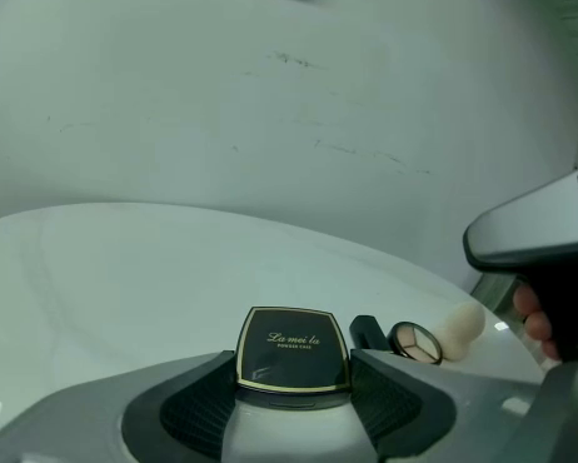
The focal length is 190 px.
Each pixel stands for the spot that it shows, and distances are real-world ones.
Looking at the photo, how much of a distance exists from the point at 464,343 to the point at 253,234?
30.0 cm

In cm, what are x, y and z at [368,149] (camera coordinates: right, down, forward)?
(17.1, -18.5, 38.8)

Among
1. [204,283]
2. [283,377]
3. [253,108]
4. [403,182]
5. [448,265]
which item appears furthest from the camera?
[448,265]

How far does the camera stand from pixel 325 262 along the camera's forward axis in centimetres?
26.0

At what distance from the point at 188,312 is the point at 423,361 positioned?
193 millimetres

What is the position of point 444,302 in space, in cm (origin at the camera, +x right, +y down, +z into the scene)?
(22.5, 9.5, 21.0)

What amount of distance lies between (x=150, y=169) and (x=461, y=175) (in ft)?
2.58

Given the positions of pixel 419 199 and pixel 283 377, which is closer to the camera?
pixel 283 377

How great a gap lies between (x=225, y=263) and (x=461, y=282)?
0.89 metres

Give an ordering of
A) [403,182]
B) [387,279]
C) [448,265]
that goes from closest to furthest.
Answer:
[387,279]
[403,182]
[448,265]

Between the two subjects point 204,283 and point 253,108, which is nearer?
point 204,283

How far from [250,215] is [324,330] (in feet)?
1.12

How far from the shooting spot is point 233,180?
38.0 cm

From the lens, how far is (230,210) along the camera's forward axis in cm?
39.9

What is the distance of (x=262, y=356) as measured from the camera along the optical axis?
0.08 meters

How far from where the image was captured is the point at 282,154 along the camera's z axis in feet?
1.23

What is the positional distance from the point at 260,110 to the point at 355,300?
36.7 cm

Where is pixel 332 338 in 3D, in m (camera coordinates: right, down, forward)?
(0.023, 0.058, 0.090)

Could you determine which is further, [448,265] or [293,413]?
[448,265]

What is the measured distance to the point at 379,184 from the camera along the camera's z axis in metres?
0.42

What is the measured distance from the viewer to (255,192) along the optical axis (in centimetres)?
39.4

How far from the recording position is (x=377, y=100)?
35.2 centimetres

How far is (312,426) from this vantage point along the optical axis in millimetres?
72
